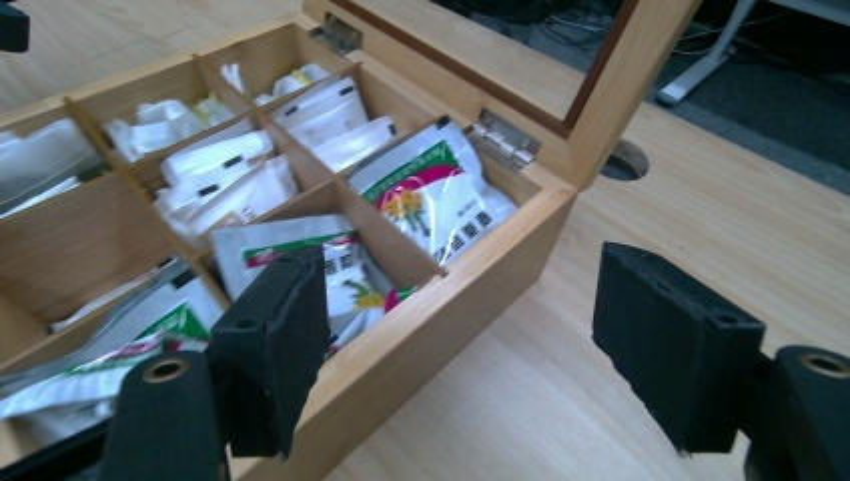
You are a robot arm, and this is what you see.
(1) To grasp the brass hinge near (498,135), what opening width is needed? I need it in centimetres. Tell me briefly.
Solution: The brass hinge near (498,135) measures 1.8 centimeters across.
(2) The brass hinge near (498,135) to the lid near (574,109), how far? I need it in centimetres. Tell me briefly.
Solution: From the brass hinge near (498,135) to the lid near (574,109) it is 4.1 centimeters.
